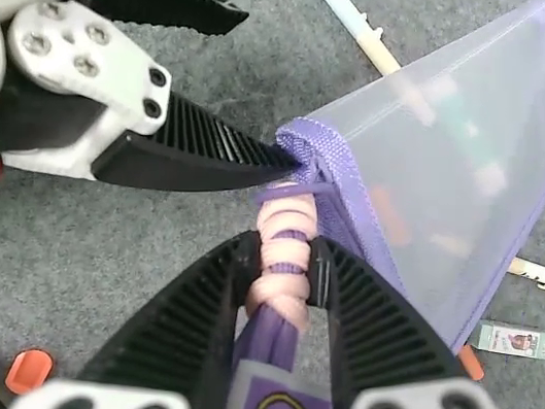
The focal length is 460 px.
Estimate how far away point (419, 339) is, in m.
0.091
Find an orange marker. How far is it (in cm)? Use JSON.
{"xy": [31, 368], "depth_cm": 24.2}
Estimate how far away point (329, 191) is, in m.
0.161
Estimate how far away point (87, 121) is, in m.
0.115
